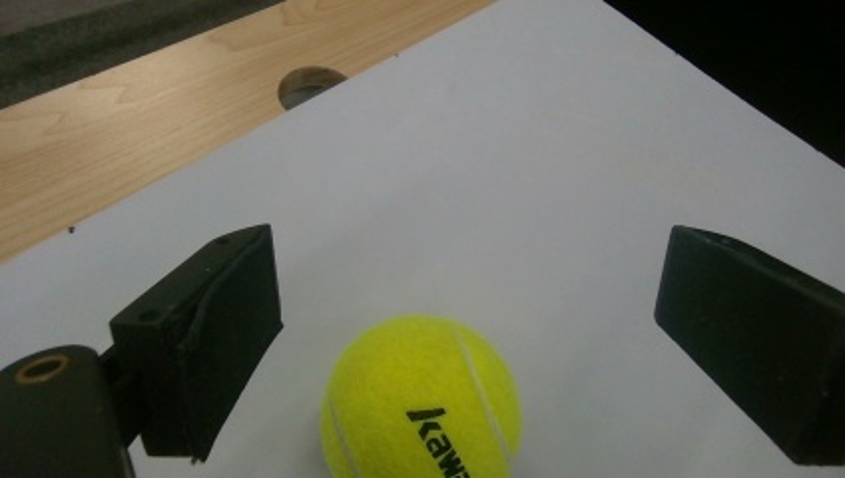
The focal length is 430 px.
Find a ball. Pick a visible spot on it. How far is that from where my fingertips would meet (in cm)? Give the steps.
Where the fingertips would meet: at (461, 246), depth ≈ 11.2 cm
Ball: at (423, 405), depth ≈ 11.9 cm
Forward = object depth − fingertip depth = 11.9 − 11.2 = 0.7 cm
Right of the fingertips ≈ -1.0 cm
Down from the fingertips ≈ 4.4 cm
Straight-line distance = √(forward² + right² + down²) = √(0.7² + (-1.0)² + 4.4²) = 4.6 cm
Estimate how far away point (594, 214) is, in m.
0.25
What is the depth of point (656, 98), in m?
0.31
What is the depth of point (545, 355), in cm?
20.3
